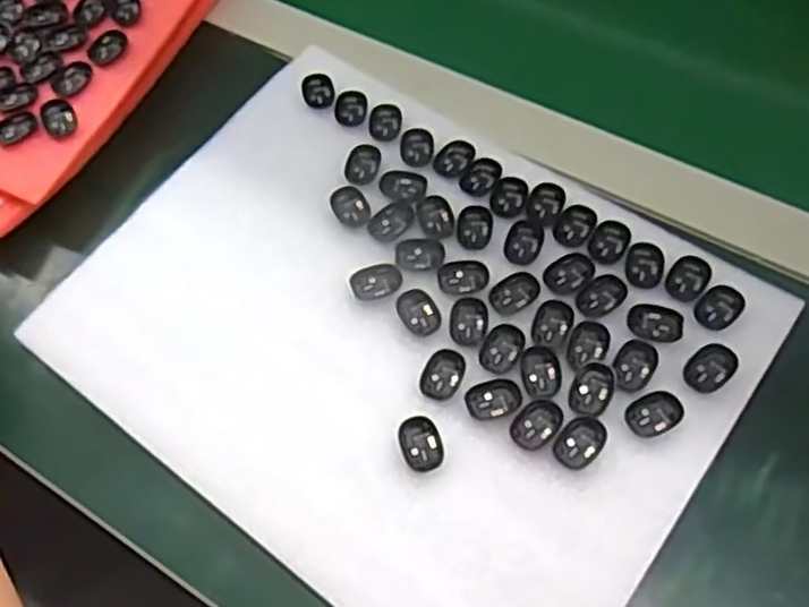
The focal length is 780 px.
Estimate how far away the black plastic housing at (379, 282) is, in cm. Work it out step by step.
Edges: (351, 288), (402, 274)
True size: about 2.9 cm
Size in the image = sqrt((402 - 351)^2 + (288 - 274)^2) = 53 px
Depth = focal length * true size / size in the image = 780 * 2.9 / 53 = 42.7 cm
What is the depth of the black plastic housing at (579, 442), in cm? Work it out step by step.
Edges: (597, 420), (563, 465)
True size: about 2.7 cm
Size in the image = sqrt((597 - 563)^2 + (465 - 420)^2) = 56 px
Depth = focal length * true size / size in the image = 780 * 2.7 / 56 = 37.6 cm
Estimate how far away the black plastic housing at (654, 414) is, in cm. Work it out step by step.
Edges: (629, 427), (679, 401)
True size: about 2.8 cm
Size in the image = sqrt((679 - 629)^2 + (427 - 401)^2) = 56 px
Depth = focal length * true size / size in the image = 780 * 2.8 / 56 = 39.0 cm
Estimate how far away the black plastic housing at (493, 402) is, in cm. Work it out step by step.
Edges: (464, 399), (522, 399)
True size: about 2.9 cm
Size in the image = 522 - 464 = 58 px
Depth = focal length * true size / size in the image = 780 * 2.9 / 58 = 39.0 cm
